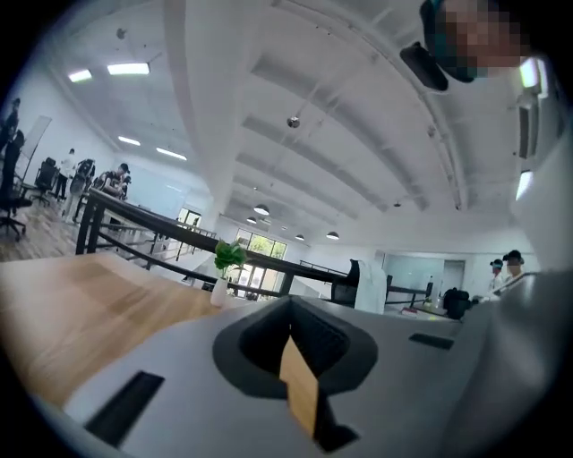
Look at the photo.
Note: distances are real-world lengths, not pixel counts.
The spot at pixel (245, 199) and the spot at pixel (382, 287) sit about six hundred thirty centimetres from each other.
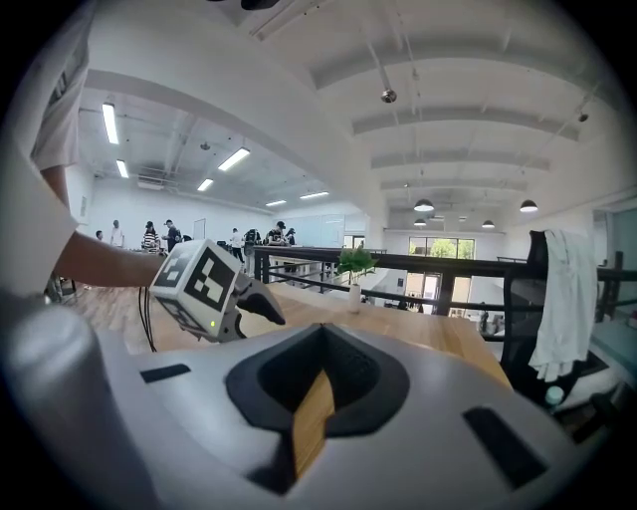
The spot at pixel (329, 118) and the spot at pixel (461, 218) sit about five hundred seventy-six centimetres from each other.
